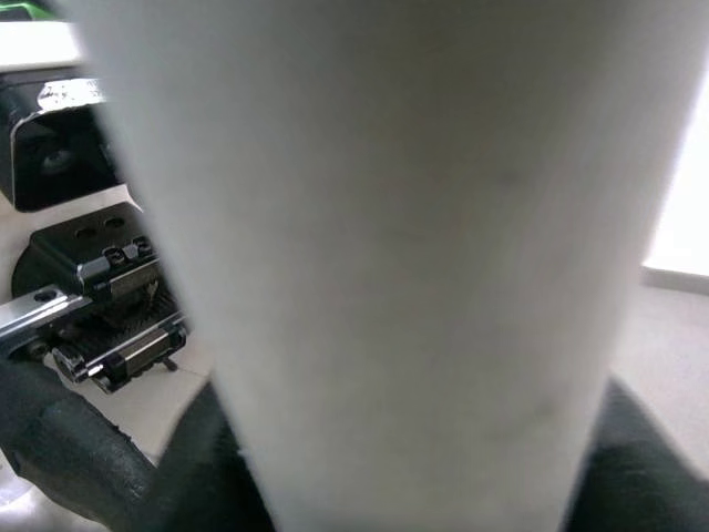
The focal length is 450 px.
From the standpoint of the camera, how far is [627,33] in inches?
1.84

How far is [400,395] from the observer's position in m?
0.06

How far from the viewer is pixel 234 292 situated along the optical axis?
0.207 ft

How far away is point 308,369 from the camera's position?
2.50 inches

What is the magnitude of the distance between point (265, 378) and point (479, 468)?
0.113 ft

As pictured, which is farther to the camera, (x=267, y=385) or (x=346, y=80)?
(x=267, y=385)

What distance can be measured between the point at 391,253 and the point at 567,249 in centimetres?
2.2

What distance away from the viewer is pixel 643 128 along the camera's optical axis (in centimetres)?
5.1

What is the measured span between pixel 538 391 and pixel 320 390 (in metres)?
0.03

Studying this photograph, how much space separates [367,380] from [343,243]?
2.0 centimetres

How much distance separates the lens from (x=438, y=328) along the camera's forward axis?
5.7 cm

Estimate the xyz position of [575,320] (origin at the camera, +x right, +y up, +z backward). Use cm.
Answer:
(2.9, -0.8, -5.9)

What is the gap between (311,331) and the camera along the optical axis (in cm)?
6.1

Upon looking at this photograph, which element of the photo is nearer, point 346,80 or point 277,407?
point 346,80

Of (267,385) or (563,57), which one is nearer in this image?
(563,57)

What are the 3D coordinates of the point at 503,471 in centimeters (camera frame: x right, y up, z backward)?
(2.2, -3.2, -6.7)

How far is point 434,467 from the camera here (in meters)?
0.07

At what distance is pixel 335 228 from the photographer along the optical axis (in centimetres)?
5.3

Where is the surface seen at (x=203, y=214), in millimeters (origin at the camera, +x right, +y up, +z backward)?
(-20, 6, -57)

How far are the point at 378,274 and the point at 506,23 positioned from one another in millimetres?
30
